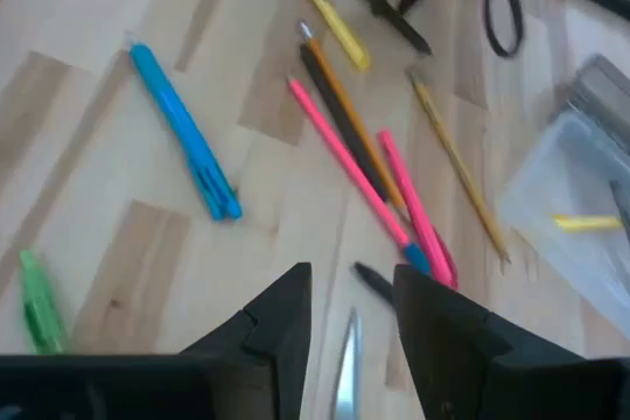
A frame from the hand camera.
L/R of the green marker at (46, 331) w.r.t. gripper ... Left
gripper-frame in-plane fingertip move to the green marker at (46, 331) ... Left by 14.1 centimeters, down by 6.0 centimeters
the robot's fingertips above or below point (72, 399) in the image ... Above
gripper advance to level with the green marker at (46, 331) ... 5.2 centimeters
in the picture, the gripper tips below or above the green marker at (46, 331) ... Above
